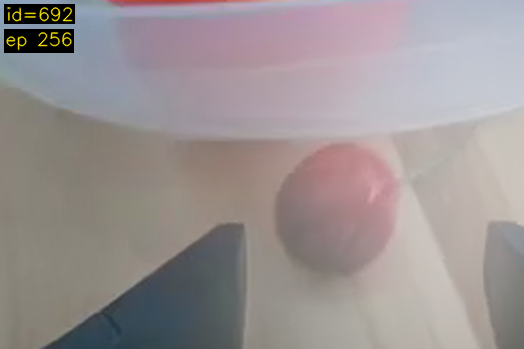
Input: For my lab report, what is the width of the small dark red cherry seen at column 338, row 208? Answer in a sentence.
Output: The physical width of the small dark red cherry seen at column 338, row 208 comes out to 0.025 m.
